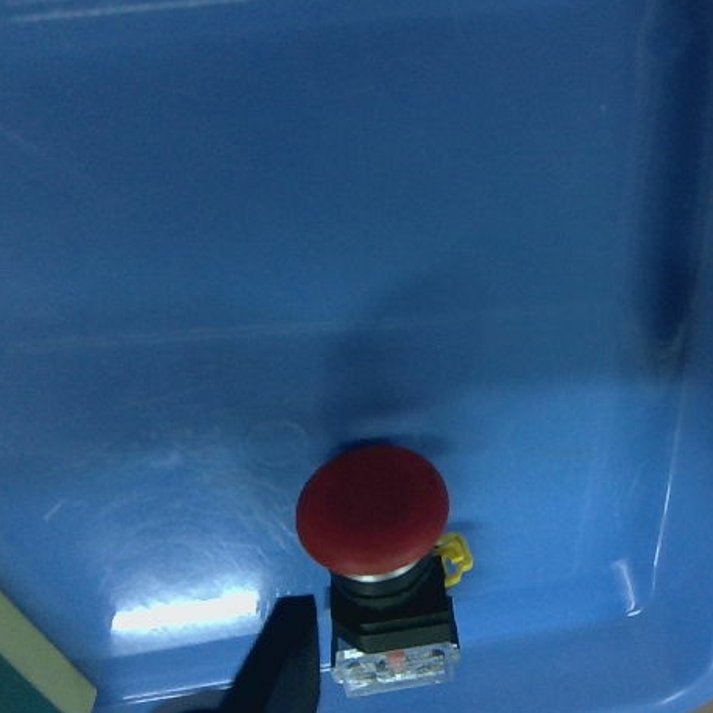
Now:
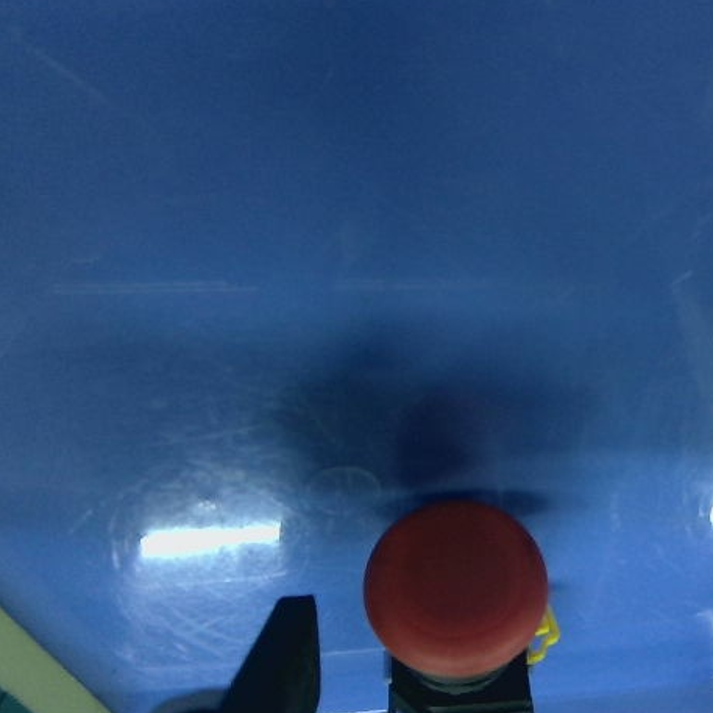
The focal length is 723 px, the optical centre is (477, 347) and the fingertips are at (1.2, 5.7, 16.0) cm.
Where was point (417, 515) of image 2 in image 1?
[341, 458]
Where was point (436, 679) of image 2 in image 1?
[361, 590]
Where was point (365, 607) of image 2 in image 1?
[299, 531]
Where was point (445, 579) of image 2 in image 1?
[363, 502]
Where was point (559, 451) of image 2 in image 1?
[453, 392]
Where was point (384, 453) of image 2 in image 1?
[308, 405]
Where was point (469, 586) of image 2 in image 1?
[382, 506]
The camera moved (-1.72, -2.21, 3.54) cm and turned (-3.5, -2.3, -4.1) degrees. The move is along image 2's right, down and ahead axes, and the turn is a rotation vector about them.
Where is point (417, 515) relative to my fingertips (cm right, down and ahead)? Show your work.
In image 1: (341, 458)
Lens distortion: small
Corrected for the turn = (341, 458) rotated by (3.5, 2.3, 4.1) degrees = (366, 404)
Disparity in y = 404 - 515 = -111 px
Pixels from centre = 404 - 347 = 57 px
Depth = (focal length × move down - pixels from centre × move ahead) / disparity = (723 × (-2.21) - 57 × 3.54) / (-111) = (-1597.83 - 201.78) / (-111) = -1799.61 / (-111) = 16.2 cm
Right of the camera = (x - centre x) × depth / focal length = (417 - 477) × 16.2 / 723 = -1.3 cm
Down from the camera = (y - centre y) × depth / focal length = (515 - 347) × 16.2 / 723 = 3.8 cm
Offset = (right, down, depth) - fingertips = (-1.3, 3.8, 16.2) - (1.2, 5.7, 16.0) = (-2.5, -1.9, 0.2) cm
Would closing now pinch that exact spot? no
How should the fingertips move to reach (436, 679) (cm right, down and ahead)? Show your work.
In image 1: (361, 590)
Lens distortion: small
Corrected for the turn = (361, 590) rotated by (3.5, 2.3, 4.1) degrees = (377, 533)
Disparity in y = 533 - 679 = -146 px
Pixels from centre = 533 - 347 = 186 px
Depth = (focal length × move down - pixels from centre × move ahead) / disparity = (723 × (-2.21) - 186 × 3.54) / (-146) = (-1597.83 - 658.44) / (-146) = -2256.27 / (-146) = 15.5 cm
Right of the camera = (x - centre x) × depth / focal length = (436 - 477) × 15.5 / 723 = -0.9 cm
Down from the camera = (y - centre y) × depth / focal length = (679 - 347) × 15.5 / 723 = 7.1 cm
Offset = (right, down, depth) - fingertips = (-0.9, 7.1, 15.5) - (1.2, 5.7, 16.0) = (-2.1, 1.4, -0.5) cm
Would closing now pinch that exact spot? maybe
